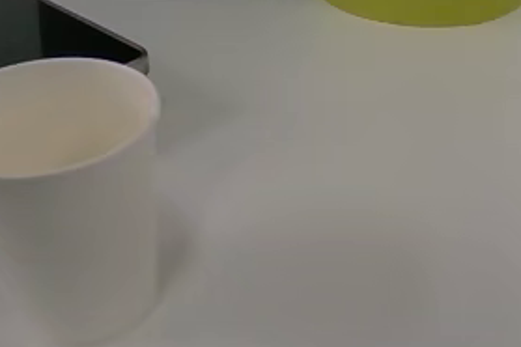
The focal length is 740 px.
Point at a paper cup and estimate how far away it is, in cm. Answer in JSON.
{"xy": [60, 181], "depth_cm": 20.7}
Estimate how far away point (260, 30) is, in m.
0.472
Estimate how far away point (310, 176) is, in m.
0.346
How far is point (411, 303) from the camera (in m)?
0.282
